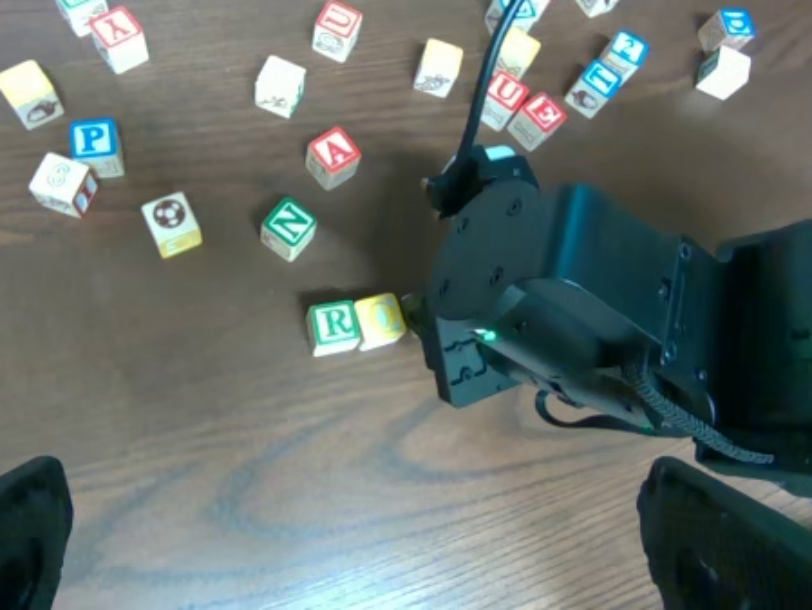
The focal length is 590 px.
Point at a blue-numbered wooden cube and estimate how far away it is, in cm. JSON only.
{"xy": [94, 136], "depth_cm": 40.4}
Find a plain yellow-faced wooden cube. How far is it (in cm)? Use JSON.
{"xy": [378, 312], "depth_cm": 40.2}
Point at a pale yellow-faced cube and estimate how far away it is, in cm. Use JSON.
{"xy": [440, 67], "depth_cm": 47.3}
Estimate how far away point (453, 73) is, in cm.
47.5
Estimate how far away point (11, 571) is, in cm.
8.5
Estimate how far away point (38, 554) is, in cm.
9.0
